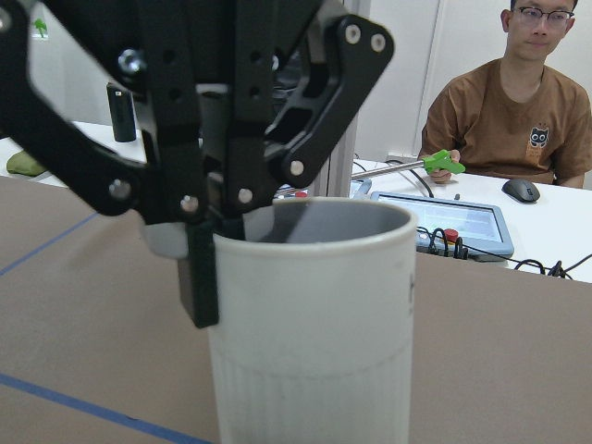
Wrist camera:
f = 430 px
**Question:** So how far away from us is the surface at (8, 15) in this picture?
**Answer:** About 100 mm.

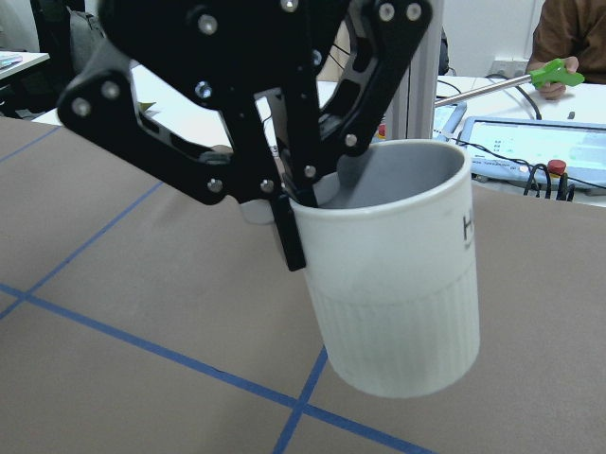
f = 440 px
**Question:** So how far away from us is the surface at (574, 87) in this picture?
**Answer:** About 1095 mm.

